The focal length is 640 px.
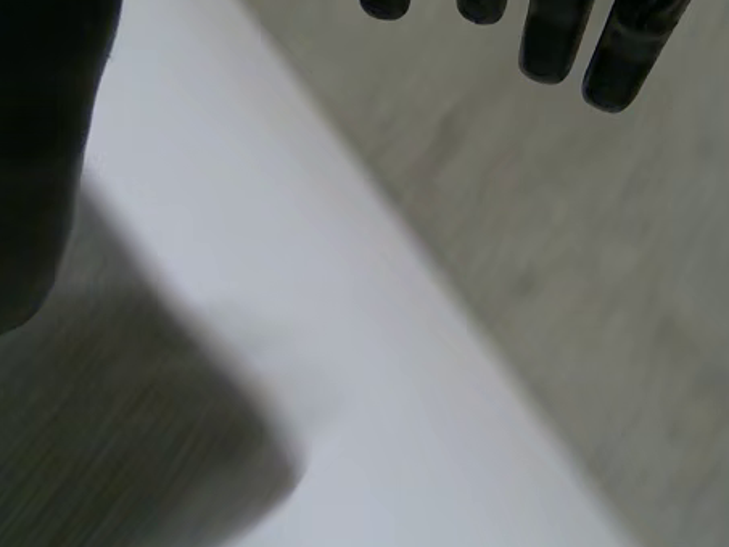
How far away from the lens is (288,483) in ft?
1.05

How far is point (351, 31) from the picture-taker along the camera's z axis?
741 millimetres

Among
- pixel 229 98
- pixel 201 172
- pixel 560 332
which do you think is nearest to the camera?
pixel 201 172

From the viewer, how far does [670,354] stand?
628 mm

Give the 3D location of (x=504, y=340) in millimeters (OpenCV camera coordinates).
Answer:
(153, 72, 697)

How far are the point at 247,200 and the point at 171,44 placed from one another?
0.18m

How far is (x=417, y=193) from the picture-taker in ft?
2.38

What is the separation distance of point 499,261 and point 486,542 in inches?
13.20

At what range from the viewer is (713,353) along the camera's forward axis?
61.2 cm

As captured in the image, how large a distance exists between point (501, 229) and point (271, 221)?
301 millimetres

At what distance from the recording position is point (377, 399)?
1.436 feet

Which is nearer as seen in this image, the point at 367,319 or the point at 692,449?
the point at 367,319

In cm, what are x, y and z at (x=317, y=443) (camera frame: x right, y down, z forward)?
(-2.6, 9.5, 36.0)

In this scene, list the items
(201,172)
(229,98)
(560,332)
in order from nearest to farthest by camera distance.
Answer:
(201,172), (229,98), (560,332)

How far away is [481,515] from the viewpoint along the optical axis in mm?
444

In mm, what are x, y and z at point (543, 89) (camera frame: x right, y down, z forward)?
(186, -193, 656)

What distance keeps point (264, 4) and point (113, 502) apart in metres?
0.70

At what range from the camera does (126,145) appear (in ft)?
1.31

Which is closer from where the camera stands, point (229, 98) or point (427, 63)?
point (229, 98)

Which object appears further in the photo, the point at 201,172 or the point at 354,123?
the point at 354,123

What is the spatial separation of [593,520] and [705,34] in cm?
46.8

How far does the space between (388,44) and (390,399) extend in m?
0.45

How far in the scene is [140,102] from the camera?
44.6cm
